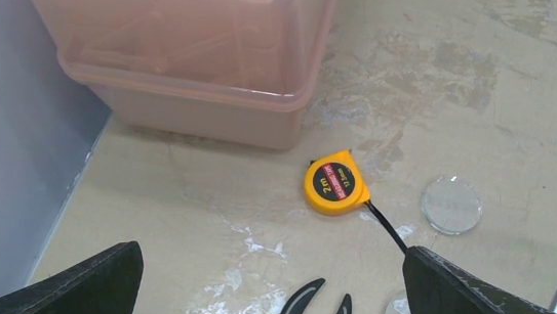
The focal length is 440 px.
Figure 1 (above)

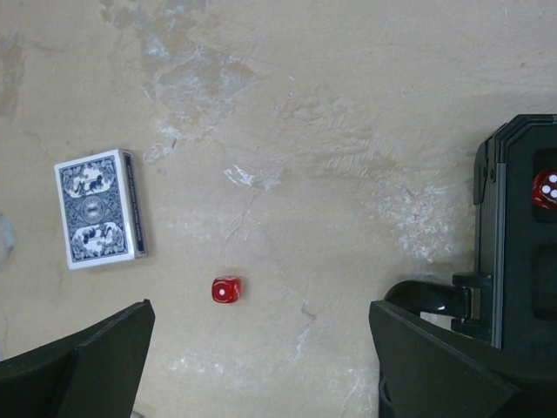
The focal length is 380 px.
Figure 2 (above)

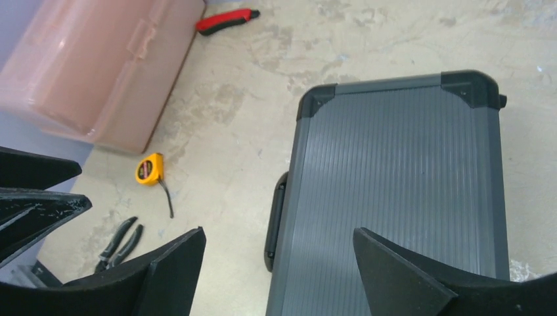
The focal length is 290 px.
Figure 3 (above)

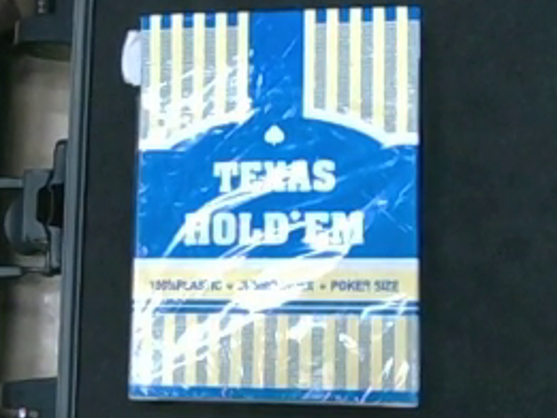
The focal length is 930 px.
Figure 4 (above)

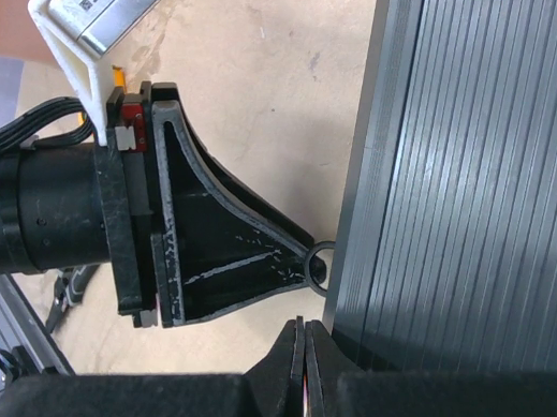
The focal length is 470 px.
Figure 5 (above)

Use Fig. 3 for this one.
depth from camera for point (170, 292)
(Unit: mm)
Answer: 96 millimetres
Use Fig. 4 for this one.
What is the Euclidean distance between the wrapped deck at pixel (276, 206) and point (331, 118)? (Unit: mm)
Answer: 23 millimetres
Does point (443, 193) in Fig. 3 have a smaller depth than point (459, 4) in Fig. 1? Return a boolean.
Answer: true
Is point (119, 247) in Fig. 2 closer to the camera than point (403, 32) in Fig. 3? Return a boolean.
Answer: true
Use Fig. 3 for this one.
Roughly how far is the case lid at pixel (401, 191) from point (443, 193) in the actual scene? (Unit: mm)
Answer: 36 millimetres
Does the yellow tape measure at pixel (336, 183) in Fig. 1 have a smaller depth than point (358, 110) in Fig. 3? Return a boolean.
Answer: false
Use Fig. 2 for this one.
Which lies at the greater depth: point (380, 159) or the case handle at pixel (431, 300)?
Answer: point (380, 159)
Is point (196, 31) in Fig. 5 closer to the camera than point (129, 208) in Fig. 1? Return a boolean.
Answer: true
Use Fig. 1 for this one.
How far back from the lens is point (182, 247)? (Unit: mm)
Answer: 423 millimetres
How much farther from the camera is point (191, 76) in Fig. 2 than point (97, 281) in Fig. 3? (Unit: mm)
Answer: 235 millimetres
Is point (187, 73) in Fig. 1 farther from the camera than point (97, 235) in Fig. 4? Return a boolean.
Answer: true
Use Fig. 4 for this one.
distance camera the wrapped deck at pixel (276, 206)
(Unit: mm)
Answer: 212 millimetres
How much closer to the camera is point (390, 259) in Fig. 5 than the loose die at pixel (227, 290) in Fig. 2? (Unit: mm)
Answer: 148 millimetres
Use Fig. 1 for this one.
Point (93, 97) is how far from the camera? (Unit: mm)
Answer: 504 millimetres
